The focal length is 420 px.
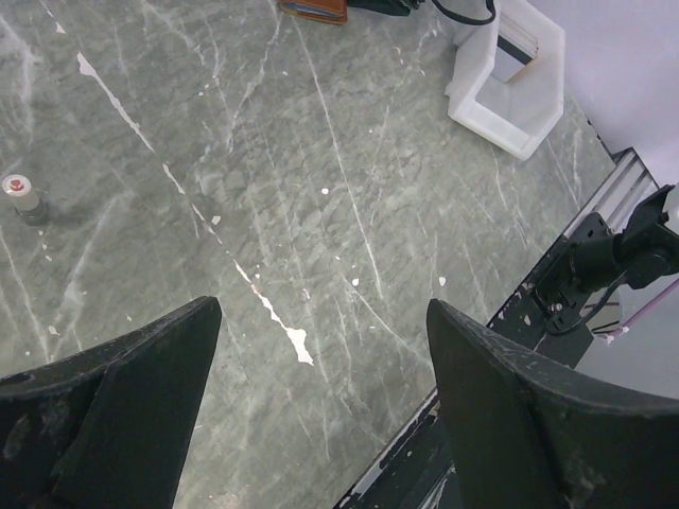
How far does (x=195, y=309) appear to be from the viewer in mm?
126

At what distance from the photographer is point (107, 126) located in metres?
0.338

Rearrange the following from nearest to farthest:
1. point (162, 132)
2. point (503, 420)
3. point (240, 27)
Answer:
1. point (503, 420)
2. point (162, 132)
3. point (240, 27)

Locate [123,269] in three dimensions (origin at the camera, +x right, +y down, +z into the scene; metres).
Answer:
(-0.166, 0.010, 0.319)

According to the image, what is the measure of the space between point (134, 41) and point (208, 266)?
21.2 cm

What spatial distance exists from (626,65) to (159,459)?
801 millimetres

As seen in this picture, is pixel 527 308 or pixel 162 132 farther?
pixel 527 308

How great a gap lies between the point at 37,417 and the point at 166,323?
53 mm

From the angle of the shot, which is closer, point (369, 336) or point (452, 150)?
point (369, 336)

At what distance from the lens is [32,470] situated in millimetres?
61

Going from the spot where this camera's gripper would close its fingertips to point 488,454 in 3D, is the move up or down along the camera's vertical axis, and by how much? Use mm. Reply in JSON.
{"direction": "down", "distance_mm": 23}

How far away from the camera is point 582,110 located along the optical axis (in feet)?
2.300

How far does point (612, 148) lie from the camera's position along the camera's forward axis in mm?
714

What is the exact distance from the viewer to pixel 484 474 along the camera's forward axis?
0.294 ft

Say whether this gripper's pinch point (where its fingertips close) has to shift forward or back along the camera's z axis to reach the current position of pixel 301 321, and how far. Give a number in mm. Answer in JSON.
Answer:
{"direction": "forward", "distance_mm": 222}

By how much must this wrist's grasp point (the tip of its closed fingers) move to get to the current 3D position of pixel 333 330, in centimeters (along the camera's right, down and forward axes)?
(-0.6, 4.9, 23.4)

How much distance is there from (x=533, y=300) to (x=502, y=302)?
0.167 feet

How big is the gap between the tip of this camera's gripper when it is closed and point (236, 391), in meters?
0.222

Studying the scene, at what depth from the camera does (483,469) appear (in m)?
0.090

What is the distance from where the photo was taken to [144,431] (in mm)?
93

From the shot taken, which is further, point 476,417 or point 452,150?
point 452,150

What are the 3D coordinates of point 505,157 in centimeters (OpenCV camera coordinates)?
(22.1, -13.2, 54.7)

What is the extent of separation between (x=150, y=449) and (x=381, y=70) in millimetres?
480

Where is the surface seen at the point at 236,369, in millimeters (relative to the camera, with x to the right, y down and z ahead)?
(-83, 91, 338)

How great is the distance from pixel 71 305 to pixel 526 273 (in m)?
0.478

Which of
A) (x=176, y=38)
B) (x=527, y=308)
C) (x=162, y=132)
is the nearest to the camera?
(x=162, y=132)

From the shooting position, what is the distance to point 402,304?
42.2 cm
